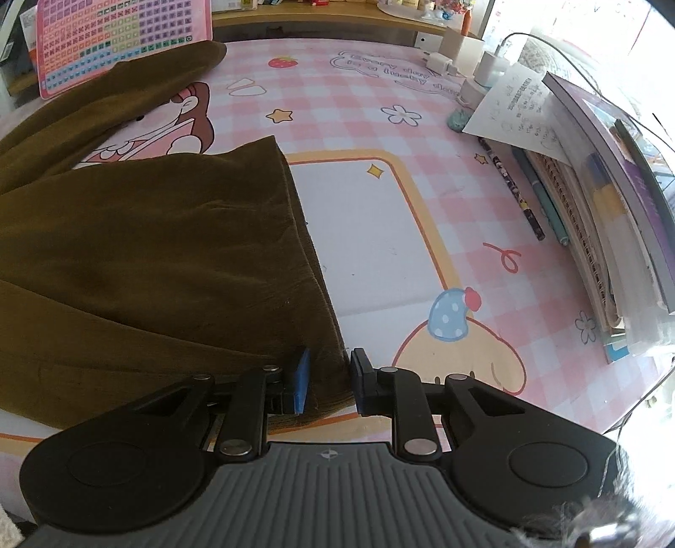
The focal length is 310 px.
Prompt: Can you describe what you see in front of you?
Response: A brown piece of clothing lies spread on a pink checked table covering with cartoon prints, with a stack of books and papers on the right and my black gripper at the bottom.

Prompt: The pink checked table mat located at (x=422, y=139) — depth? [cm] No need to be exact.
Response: 27 centimeters

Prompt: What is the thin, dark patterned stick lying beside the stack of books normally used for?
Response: Writing or drawing

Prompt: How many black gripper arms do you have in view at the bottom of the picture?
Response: I can see two black gripper arms.

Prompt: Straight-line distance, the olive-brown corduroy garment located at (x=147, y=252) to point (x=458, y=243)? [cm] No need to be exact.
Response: 21 centimeters

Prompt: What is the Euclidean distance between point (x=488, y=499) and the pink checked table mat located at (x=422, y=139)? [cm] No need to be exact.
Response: 30 centimeters

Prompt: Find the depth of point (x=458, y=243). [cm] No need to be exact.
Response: 22 centimeters

